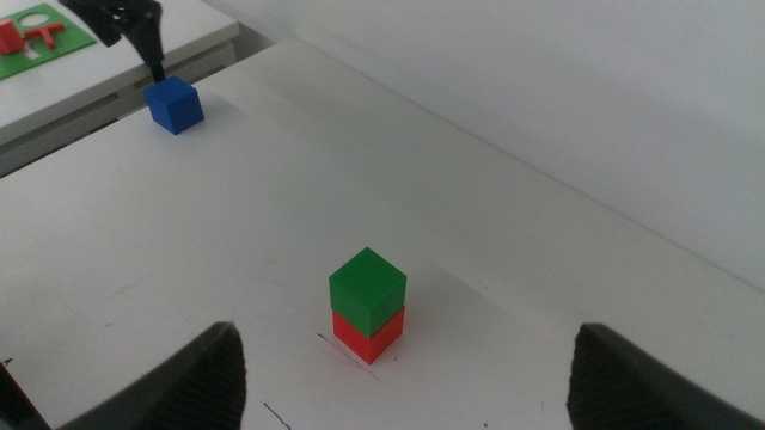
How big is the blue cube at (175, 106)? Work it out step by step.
Actual span ≈ 6.9 cm
Edge pixels: (163, 81), (186, 128)
Span in pixels = √((186 - 163)² + (128 - 81)²) = 52 px
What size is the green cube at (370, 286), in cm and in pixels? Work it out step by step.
Actual span ≈ 6.7 cm
Edge pixels: (342, 315), (392, 265)
Span in pixels = √((392 - 342)² + (315 - 265)²) = 71 px
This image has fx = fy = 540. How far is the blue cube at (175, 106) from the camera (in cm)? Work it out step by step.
Depth = focal length · actual span / span in pixels = 540 · 6.9 / 52 = 71.7 cm
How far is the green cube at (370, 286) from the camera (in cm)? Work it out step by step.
Depth = focal length · actual span / span in pixels = 540 · 6.7 / 71 = 51.0 cm
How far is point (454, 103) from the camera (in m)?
0.778
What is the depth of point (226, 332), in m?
0.108
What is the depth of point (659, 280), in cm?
61.7
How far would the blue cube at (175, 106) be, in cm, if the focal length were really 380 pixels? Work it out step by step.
Depth = focal length · actual span / span in pixels = 380 · 6.9 / 52 = 50.4 cm
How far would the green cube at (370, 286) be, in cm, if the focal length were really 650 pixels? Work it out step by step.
Depth = focal length · actual span / span in pixels = 650 · 6.7 / 71 = 61.3 cm
